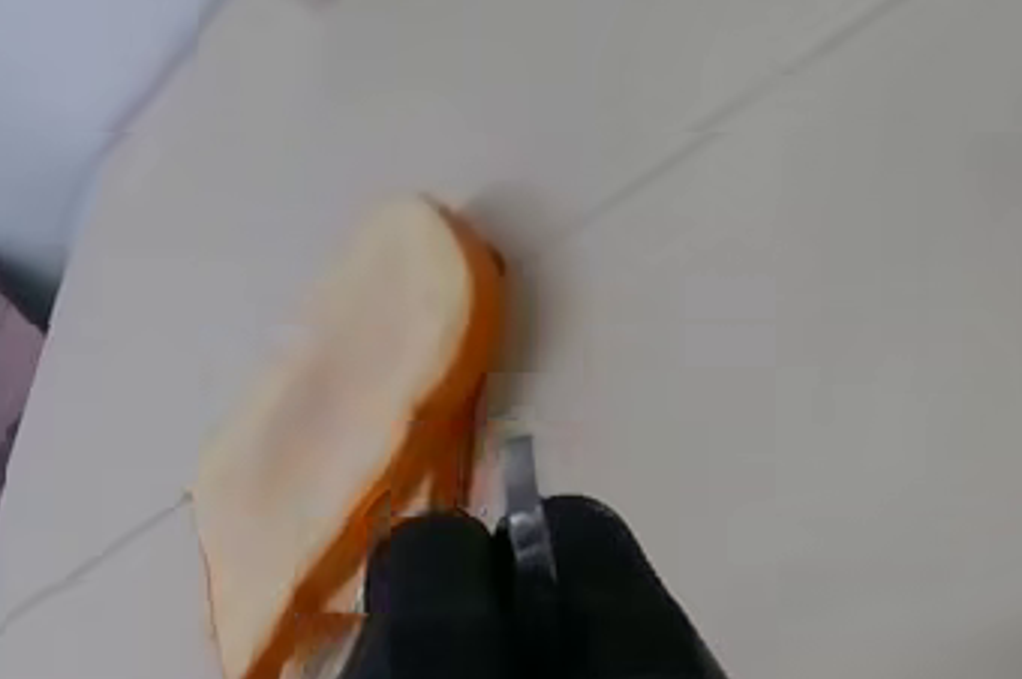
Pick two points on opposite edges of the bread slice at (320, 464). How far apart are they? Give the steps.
Real size: about 13.2 cm
Edge pixels: (214, 619), (476, 241)
Size in pixels = sqrt((476 - 214)^2 + (619 - 241)^2) = 460 px
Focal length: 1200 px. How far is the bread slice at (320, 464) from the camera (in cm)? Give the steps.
Depth = focal length * real size / size in pixels = 1200 * 13.2 / 460 = 34.4 cm
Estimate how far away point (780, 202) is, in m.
0.245
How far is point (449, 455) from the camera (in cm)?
30.4
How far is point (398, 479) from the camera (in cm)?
29.9
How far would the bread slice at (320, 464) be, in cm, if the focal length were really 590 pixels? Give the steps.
Depth = focal length * real size / size in pixels = 590 * 13.2 / 460 = 16.9 cm
